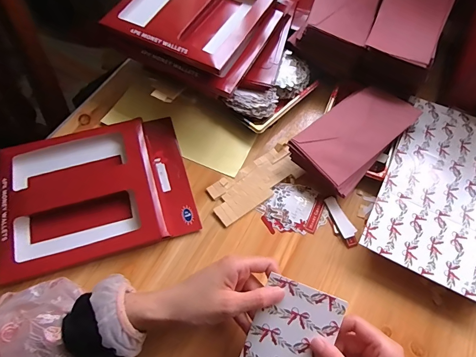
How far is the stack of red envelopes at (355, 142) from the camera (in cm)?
48.3
